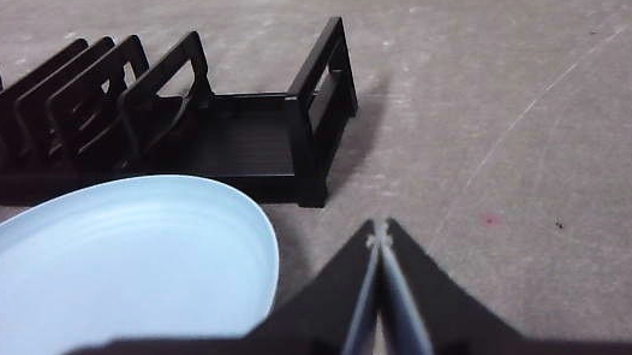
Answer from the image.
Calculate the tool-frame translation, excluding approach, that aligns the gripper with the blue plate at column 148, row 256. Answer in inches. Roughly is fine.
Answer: left by 5 inches and down by 4 inches
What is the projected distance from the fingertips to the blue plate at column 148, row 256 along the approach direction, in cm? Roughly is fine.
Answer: 16 centimetres
